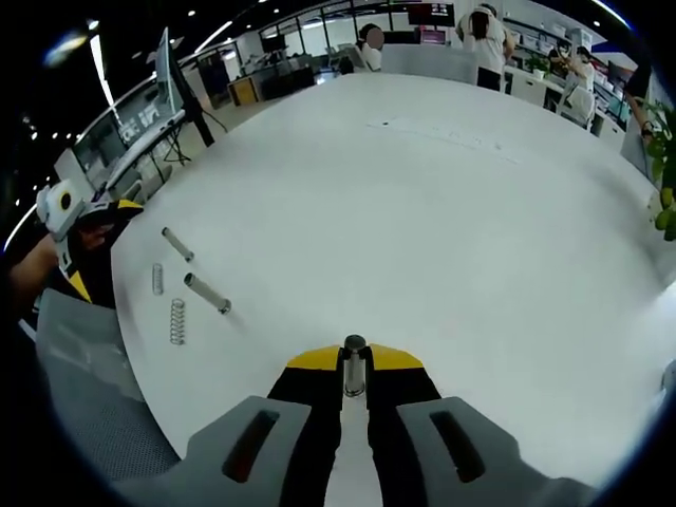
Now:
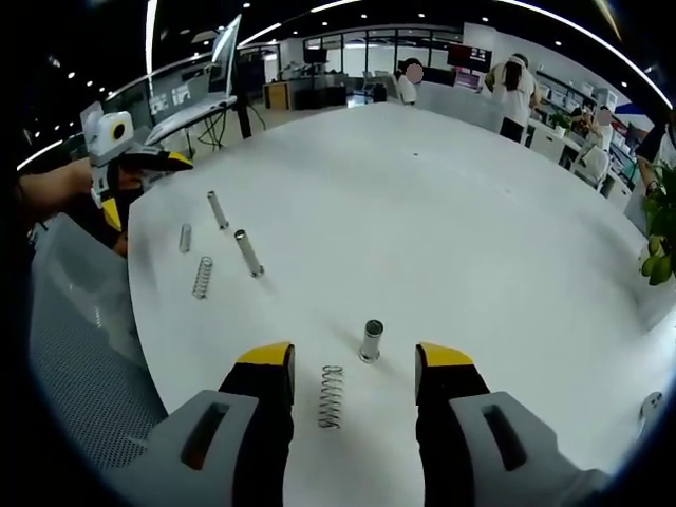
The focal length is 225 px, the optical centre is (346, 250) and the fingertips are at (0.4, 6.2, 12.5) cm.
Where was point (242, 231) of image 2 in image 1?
[191, 275]
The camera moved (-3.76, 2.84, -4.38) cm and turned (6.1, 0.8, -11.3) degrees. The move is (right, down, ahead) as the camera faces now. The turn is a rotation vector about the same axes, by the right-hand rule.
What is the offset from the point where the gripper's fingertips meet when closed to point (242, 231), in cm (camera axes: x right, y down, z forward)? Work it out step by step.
Same point in image 1: (191, 275)
Lens distortion: too large to triangulate
Depth ~ 19.7 cm
Right of the camera ~ -9.9 cm
Down from the camera ~ -1.8 cm
Offset = (right, down, depth) - fingertips = (-9.9, -1.8, 19.7) - (0.4, 6.2, 12.5) = (-10.3, -8.0, 7.2) cm
If I closed now, would that point be between the fingertips? no
